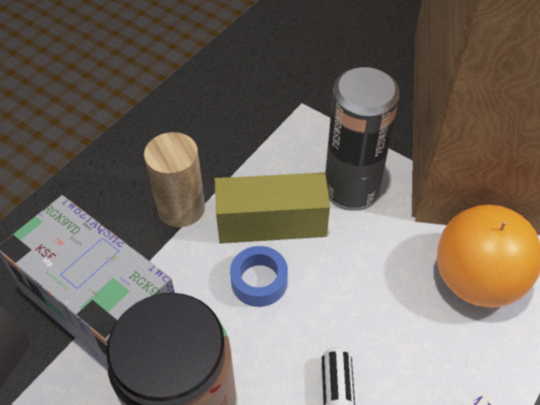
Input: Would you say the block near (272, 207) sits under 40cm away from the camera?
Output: No
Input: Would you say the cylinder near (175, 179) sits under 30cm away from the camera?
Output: No
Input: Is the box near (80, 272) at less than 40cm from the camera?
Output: No
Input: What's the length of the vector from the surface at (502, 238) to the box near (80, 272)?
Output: Roughly 32.2cm
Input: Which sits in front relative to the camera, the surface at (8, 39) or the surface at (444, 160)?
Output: The surface at (444, 160)
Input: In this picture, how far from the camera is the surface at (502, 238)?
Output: Roughly 53.0cm
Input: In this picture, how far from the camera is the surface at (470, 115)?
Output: Roughly 51.3cm
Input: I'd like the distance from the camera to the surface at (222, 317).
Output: Roughly 57.8cm
